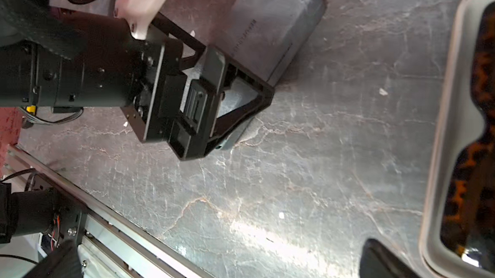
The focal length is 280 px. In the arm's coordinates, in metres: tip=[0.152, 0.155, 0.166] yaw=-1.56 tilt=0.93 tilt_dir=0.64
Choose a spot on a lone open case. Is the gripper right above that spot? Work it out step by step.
Lone open case: pixel (448, 94)
Where the gripper would land: (350, 212)
Offset right in the picture ≈ 0.070 m
Offset up in the picture ≈ 0.072 m
Picture right, in the arm's axes = (cos(yaw), sin(yaw)) = (cos(-1.56), sin(-1.56)) = (0.011, -1.000)
Picture up, in the arm's axes = (-sin(yaw), cos(yaw)) = (1.000, 0.011)
Move = offset right × picture right + offset up × picture up = 0.070 × (0.011, -1.000) + 0.072 × (1.000, 0.011) = (0.073, -0.069) m
New position = tip + move = (0.152, 0.155) + (0.073, -0.069) = (0.225, 0.086) m
Distance to move = √(0.073² + (-0.069)²) = 0.100 m
Lined up (within 0.02 m)? 0.100 ≥ 0.02, so no
